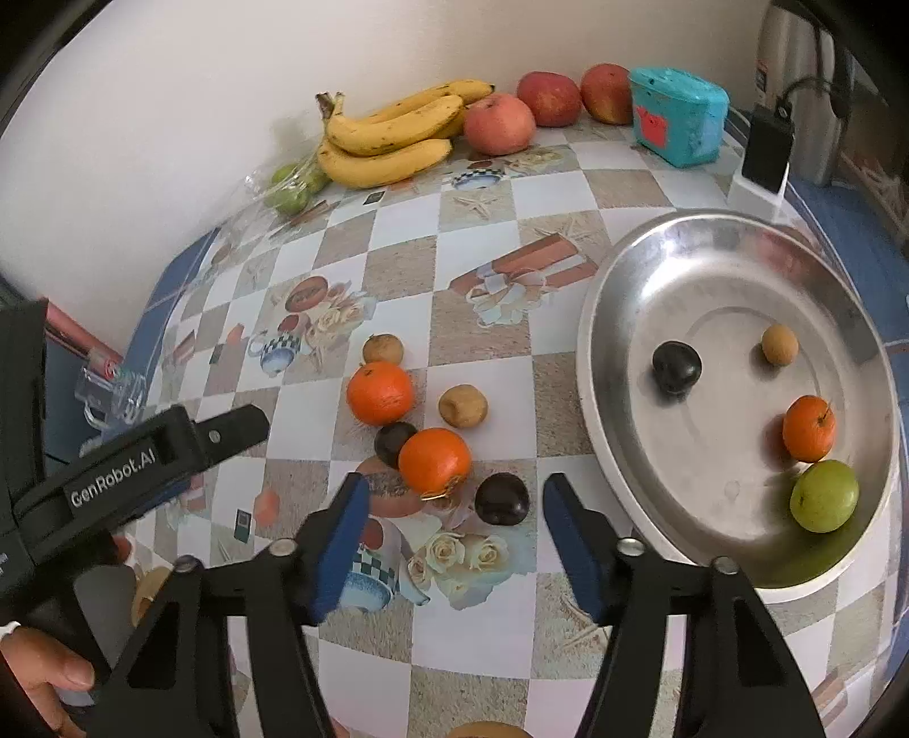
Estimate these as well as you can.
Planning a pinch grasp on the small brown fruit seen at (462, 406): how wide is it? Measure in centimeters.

Around 2.4 centimeters across.

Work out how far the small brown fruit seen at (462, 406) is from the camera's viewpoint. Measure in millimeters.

Around 183 millimeters.

